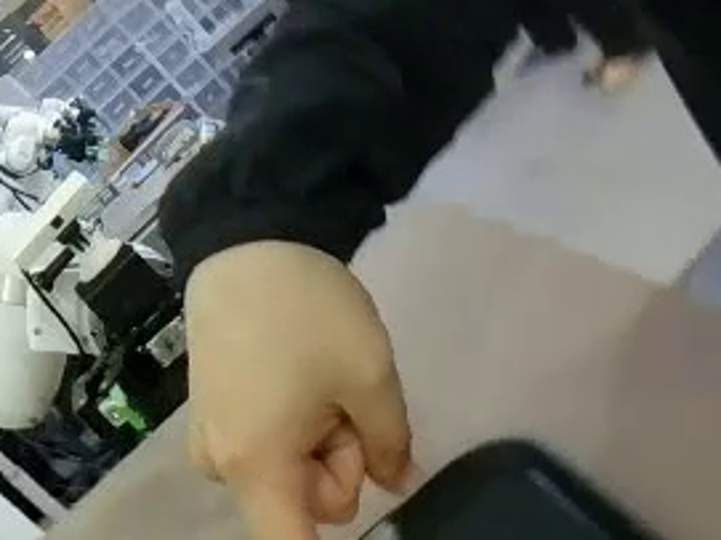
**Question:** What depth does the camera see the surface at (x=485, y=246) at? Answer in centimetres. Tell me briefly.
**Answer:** 81 cm.

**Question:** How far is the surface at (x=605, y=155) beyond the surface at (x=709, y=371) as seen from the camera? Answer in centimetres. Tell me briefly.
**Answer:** Around 222 cm deeper.

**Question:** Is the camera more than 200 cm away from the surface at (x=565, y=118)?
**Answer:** Yes

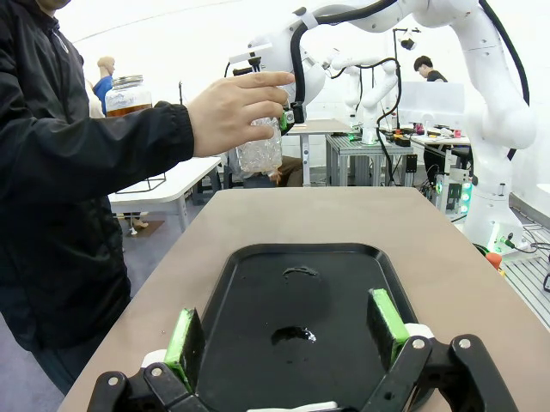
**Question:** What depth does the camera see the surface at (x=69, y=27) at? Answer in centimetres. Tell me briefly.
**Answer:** 352 cm.

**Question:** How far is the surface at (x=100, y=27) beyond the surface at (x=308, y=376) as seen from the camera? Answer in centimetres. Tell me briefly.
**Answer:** Around 328 cm deeper.

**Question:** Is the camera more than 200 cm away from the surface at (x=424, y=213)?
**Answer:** No

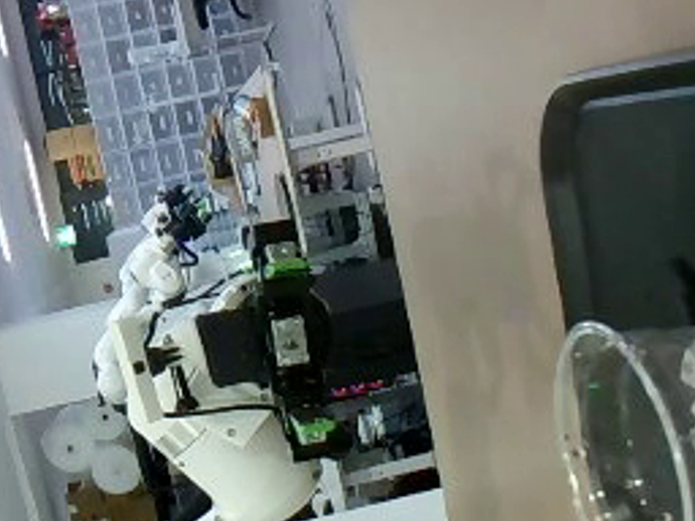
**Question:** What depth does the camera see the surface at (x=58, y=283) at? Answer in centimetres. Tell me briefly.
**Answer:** 641 cm.

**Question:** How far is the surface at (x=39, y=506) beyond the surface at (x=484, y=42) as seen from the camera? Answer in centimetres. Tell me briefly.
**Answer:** Around 554 cm deeper.

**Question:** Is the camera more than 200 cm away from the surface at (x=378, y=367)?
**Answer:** Yes

